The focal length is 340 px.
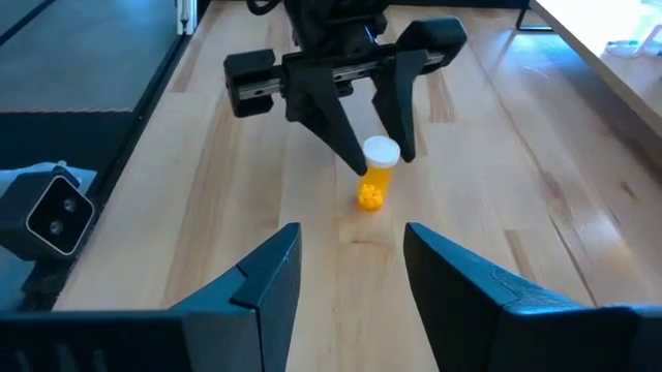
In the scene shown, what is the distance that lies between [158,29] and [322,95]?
0.359m

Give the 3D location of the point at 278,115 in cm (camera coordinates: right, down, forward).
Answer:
(-5.2, -7.3, 34.5)

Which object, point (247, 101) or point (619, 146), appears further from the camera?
point (619, 146)

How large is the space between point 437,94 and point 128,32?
40.7cm

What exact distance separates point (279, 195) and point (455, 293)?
0.714ft

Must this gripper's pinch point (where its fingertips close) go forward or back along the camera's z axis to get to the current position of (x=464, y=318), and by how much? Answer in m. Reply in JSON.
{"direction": "back", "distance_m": 0.039}

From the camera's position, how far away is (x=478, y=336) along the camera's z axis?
0.065 m

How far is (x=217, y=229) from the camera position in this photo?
256mm

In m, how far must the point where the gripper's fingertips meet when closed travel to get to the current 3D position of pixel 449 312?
0.038

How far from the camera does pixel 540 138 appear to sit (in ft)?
1.092

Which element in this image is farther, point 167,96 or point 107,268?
point 167,96

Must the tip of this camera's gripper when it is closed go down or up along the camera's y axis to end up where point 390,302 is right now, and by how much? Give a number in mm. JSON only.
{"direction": "down", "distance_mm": 58}

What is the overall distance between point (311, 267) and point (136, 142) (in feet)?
0.677

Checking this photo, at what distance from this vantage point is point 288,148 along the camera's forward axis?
31.5cm

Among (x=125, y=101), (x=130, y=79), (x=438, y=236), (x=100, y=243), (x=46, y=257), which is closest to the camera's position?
(x=438, y=236)

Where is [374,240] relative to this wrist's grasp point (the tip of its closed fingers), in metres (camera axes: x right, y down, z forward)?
(0.023, 0.021, 0.146)

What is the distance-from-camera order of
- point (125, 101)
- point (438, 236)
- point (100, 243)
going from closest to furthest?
point (438, 236) < point (100, 243) < point (125, 101)

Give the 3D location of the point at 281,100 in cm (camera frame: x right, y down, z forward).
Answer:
(-5.1, -9.2, 36.0)

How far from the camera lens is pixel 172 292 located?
0.224m

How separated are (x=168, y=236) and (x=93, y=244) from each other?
52 mm

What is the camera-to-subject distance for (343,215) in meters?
0.268

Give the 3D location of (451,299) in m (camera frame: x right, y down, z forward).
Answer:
(0.027, 0.025, 0.075)

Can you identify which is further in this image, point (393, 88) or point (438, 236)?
point (393, 88)

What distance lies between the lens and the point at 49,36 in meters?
1.871

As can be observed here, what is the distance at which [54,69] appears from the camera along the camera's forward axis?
1.664m

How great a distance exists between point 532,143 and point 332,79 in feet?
0.736

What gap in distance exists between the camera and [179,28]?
0.443 m
